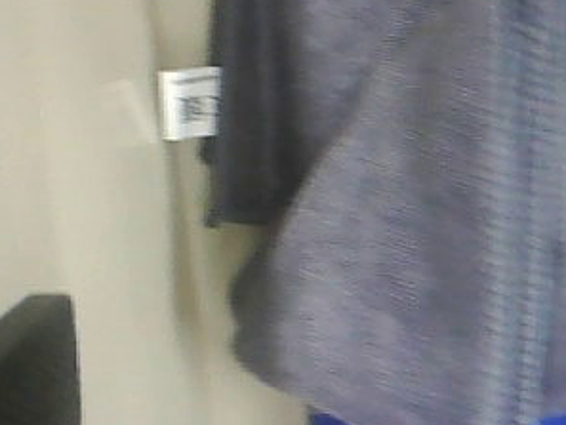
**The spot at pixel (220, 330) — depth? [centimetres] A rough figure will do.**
It's roughly 38 centimetres from the lens.

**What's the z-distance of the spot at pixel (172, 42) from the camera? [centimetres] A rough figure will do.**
It's roughly 37 centimetres from the lens.

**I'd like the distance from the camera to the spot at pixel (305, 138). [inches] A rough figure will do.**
Estimated at 14 inches.

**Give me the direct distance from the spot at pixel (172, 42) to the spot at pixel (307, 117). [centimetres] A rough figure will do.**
My estimate is 6 centimetres.

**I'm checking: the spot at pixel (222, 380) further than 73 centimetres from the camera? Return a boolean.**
false

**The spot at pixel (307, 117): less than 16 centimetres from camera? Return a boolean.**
false

